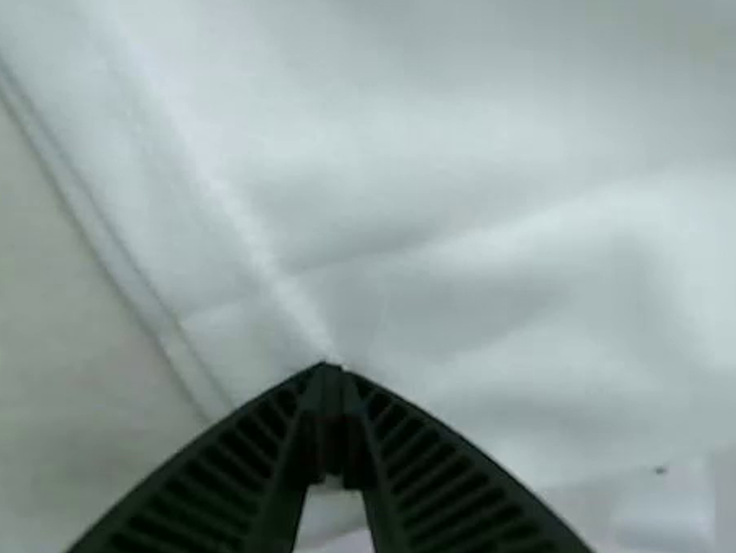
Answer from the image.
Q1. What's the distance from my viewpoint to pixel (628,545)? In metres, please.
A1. around 0.128 metres

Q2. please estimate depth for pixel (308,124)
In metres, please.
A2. around 0.131 metres

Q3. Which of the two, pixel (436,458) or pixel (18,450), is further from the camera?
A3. pixel (18,450)

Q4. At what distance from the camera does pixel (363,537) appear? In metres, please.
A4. around 0.134 metres

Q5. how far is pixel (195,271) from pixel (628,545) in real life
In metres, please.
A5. around 0.091 metres

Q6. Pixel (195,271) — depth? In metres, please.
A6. around 0.134 metres

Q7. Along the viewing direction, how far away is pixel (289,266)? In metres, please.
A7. around 0.137 metres

